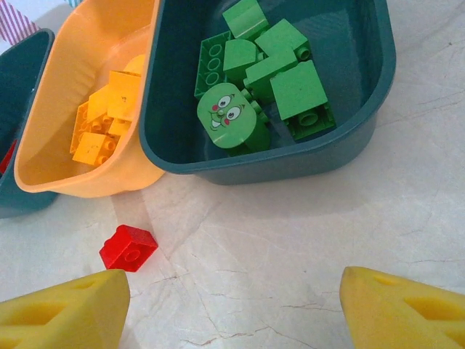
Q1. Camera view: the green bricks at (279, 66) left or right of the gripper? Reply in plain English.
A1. To line up with the green bricks at (279, 66), the gripper must shift right.

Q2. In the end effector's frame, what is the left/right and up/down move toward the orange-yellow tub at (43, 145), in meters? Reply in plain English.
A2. In the tool frame, pointing the fingers straight at the orange-yellow tub at (43, 145) calls for a shift of 0.198 meters left and 0.031 meters down.

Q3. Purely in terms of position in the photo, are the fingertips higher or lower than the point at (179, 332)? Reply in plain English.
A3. In the photo, the fingertips appear higher than the point at (179, 332).

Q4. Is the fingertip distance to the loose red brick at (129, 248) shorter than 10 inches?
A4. yes

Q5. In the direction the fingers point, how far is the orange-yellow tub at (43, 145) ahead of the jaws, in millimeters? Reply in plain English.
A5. For the fingertips to be even with the orange-yellow tub at (43, 145), the arm must advance 214 millimeters.

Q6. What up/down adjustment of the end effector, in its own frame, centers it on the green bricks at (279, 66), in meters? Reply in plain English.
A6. The up/down offset of the green bricks at (279, 66) from the tool axis, in the gripper's frame, is 0.052 meters up.

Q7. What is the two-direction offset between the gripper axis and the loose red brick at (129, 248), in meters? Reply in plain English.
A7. The alignment correction needed for the loose red brick at (129, 248) in gripper coordinates is 0.080 meters left and 0.077 meters down.

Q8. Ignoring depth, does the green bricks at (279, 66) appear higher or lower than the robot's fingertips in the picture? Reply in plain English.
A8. In the picture, the green bricks at (279, 66) appears higher than the robot's fingertips.

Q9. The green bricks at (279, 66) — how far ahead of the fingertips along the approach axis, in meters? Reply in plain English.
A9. The axial distance from the jaws to the green bricks at (279, 66) is 0.154 meters.

